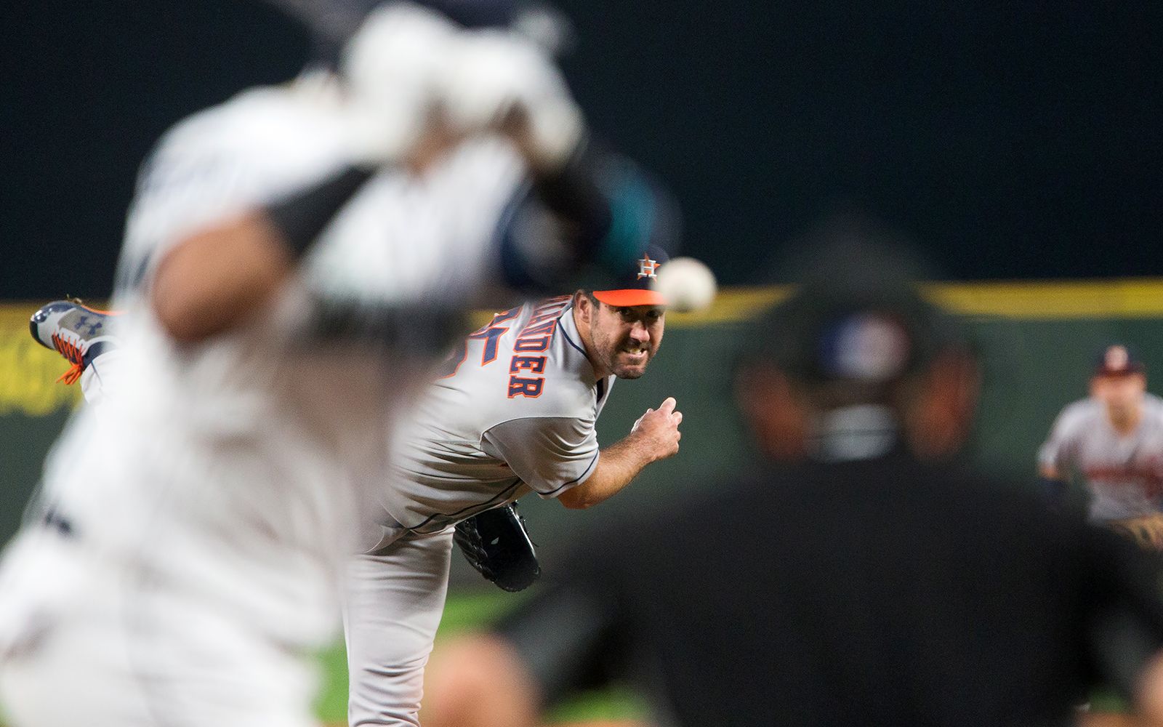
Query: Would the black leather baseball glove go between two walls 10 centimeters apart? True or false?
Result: false
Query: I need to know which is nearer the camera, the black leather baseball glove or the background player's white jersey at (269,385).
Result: background player's white jersey
